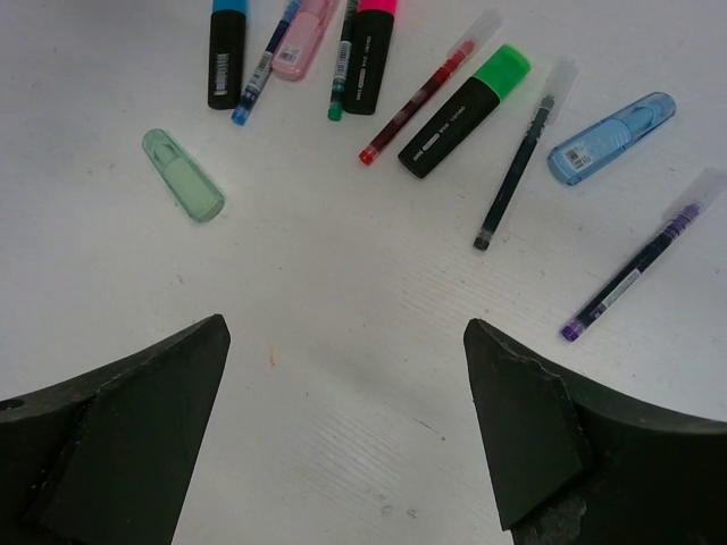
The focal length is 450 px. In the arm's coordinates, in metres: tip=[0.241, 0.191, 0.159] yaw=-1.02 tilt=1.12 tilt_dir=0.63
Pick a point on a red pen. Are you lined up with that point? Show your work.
Red pen: pixel (489, 23)
Spot straight below the gripper: (388, 353)
Error right in the image ~ 0.074 m
Error up in the image ~ 0.231 m
Image right, in the arm's axes = (cos(yaw), sin(yaw)) = (cos(-1.02), sin(-1.02)) = (0.523, -0.852)
Image up, in the arm's axes = (-sin(yaw), cos(yaw)) = (0.852, 0.523)
Move = error right * image right + error up * image up = 0.074 * (0.523, -0.852) + 0.231 * (0.852, 0.523) = (0.236, 0.058) m
Goal = tip + move = (0.241, 0.191) + (0.236, 0.058) = (0.477, 0.249) m
Length of the move = sqrt(0.236**2 + 0.058**2) = 0.243 m
Lined up (within 0.02 m)? 0.243 >= 0.02, so no
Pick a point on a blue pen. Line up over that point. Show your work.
Blue pen: pixel (256, 84)
Spot straight below the gripper: (388, 353)
Error right in the image ~ -0.096 m
Error up in the image ~ 0.195 m
Image right, in the arm's axes = (cos(yaw), sin(yaw)) = (cos(-1.02), sin(-1.02)) = (0.523, -0.852)
Image up, in the arm's axes = (-sin(yaw), cos(yaw)) = (0.852, 0.523)
Move = error right * image right + error up * image up = -0.096 * (0.523, -0.852) + 0.195 * (0.852, 0.523) = (0.116, 0.184) m
Goal = tip + move = (0.241, 0.191) + (0.116, 0.184) = (0.357, 0.375) m
Length of the move = sqrt(0.116**2 + 0.184**2) = 0.218 m
Lined up before the move (within 0.02 m)? 0.218 >= 0.02, so no
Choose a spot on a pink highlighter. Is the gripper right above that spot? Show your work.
Pink highlighter: pixel (297, 51)
Spot straight below the gripper: (388, 353)
Error right in the image ~ -0.063 m
Error up in the image ~ 0.214 m
Image right, in the arm's axes = (cos(yaw), sin(yaw)) = (cos(-1.02), sin(-1.02)) = (0.523, -0.852)
Image up, in the arm's axes = (-sin(yaw), cos(yaw)) = (0.852, 0.523)
Move = error right * image right + error up * image up = -0.063 * (0.523, -0.852) + 0.214 * (0.852, 0.523) = (0.149, 0.166) m
Goal = tip + move = (0.241, 0.191) + (0.149, 0.166) = (0.390, 0.357) m
Length of the move = sqrt(0.149**2 + 0.166**2) = 0.223 m
Lined up (within 0.02 m)? 0.223 >= 0.02, so no
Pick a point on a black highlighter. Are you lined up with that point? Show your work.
Black highlighter: pixel (501, 74)
Spot straight below the gripper: (388, 353)
Error right in the image ~ 0.078 m
Error up in the image ~ 0.180 m
Image right, in the arm's axes = (cos(yaw), sin(yaw)) = (cos(-1.02), sin(-1.02)) = (0.523, -0.852)
Image up, in the arm's axes = (-sin(yaw), cos(yaw)) = (0.852, 0.523)
Move = error right * image right + error up * image up = 0.078 * (0.523, -0.852) + 0.180 * (0.852, 0.523) = (0.194, 0.028) m
Goal = tip + move = (0.241, 0.191) + (0.194, 0.028) = (0.435, 0.219) m
Length of the move = sqrt(0.194**2 + 0.028**2) = 0.196 m
Lined up (within 0.02 m)? 0.196 >= 0.02, so no
